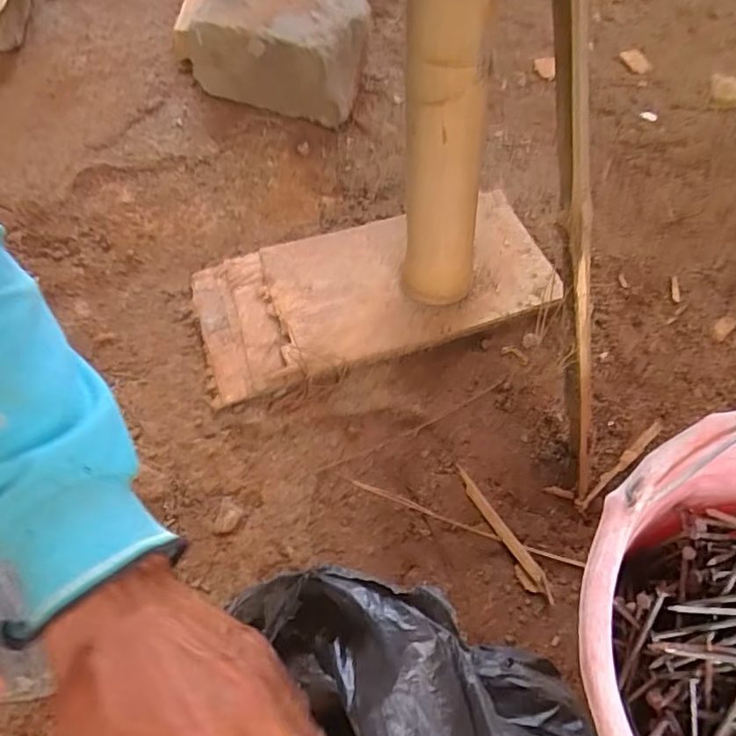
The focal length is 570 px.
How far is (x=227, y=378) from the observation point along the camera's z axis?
20.51 inches

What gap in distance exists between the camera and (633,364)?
0.522 meters

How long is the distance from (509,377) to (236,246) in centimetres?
32.3

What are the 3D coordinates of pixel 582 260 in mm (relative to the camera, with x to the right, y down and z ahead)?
(138, -69, 369)

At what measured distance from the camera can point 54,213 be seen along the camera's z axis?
64.7 centimetres

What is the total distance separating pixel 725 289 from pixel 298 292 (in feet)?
1.366

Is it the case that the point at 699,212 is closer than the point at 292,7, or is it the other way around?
the point at 699,212

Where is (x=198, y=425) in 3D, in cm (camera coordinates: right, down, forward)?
(-15.0, 5.1, 51.0)

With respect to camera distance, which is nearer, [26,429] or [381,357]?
[26,429]

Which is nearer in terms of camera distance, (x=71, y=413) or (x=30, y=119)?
(x=71, y=413)

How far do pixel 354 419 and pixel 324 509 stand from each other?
85 mm

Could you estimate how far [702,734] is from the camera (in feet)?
0.976

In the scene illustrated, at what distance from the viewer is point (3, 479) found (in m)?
0.247

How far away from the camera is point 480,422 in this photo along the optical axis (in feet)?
1.655

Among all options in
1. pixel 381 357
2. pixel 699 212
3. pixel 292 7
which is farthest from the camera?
pixel 292 7

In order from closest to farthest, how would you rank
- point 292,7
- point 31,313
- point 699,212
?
1. point 31,313
2. point 699,212
3. point 292,7

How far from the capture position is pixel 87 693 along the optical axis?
22.6cm

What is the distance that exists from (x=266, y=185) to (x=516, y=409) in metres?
0.383

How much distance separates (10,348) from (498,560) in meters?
0.357

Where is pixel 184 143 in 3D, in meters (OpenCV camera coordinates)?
(-0.224, -0.273, 0.698)

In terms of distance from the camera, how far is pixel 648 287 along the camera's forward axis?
0.564m

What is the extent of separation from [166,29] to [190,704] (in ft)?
2.889

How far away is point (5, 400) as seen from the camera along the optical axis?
0.851ft
